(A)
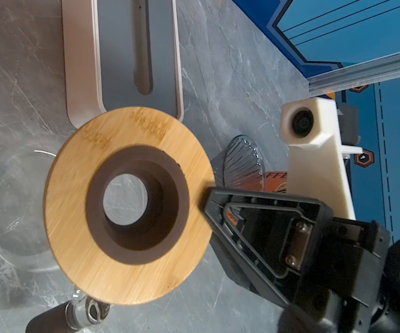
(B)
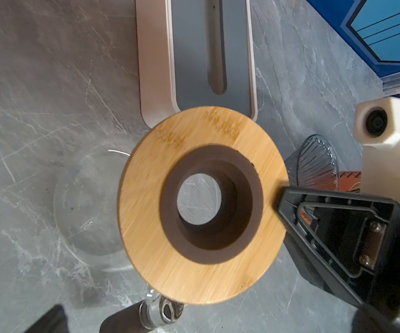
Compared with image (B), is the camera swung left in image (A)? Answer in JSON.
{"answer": "no"}
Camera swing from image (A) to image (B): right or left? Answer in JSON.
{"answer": "left"}
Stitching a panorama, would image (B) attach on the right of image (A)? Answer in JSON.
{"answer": "no"}
